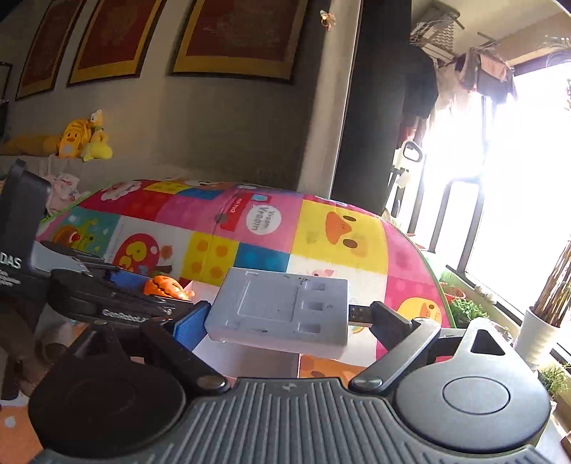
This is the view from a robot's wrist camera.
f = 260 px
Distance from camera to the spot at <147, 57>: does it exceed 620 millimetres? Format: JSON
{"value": true}

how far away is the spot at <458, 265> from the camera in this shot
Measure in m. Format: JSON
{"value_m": 2.379}

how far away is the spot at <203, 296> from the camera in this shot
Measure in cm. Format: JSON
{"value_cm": 43.8}

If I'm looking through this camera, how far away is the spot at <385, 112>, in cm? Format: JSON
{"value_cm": 93.5}

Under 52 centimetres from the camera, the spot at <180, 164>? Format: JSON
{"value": false}

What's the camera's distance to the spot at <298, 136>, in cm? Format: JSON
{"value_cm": 126.0}

